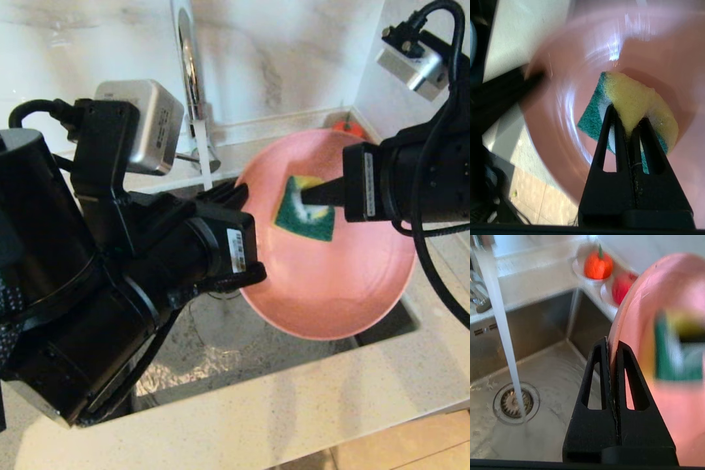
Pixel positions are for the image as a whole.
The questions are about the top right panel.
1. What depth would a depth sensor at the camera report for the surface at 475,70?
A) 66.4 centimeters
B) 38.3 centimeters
A) 66.4 centimeters
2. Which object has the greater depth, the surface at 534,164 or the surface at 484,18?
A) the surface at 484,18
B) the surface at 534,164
A) the surface at 484,18
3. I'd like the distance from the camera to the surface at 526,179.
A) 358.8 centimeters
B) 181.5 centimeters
B) 181.5 centimeters
